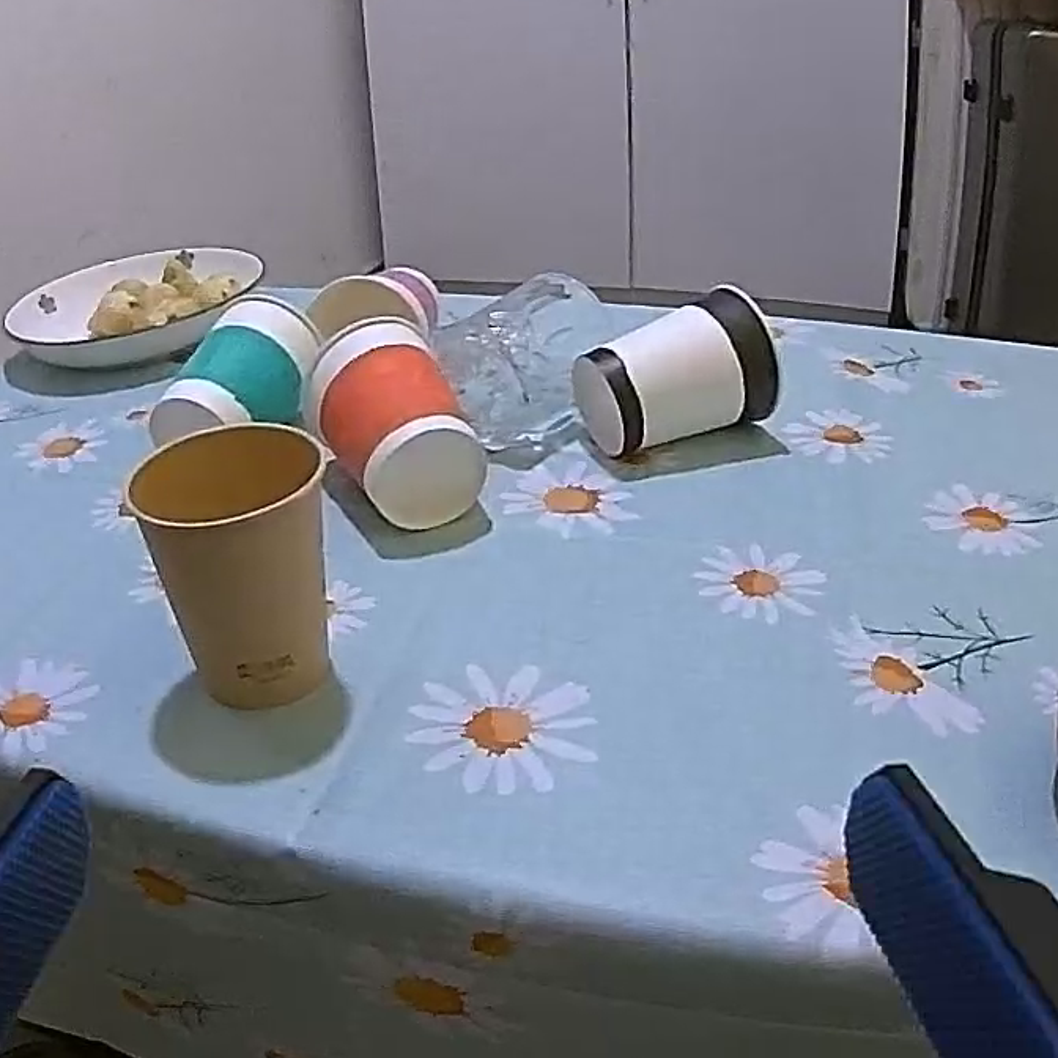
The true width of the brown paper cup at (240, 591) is 5.7 cm.
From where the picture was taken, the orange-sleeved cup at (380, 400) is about 43.4 cm away.
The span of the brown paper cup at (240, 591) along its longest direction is 10.2 cm.
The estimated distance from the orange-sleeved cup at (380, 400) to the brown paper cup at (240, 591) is 14.8 cm.
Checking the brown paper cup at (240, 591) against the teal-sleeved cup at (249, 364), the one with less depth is the brown paper cup.
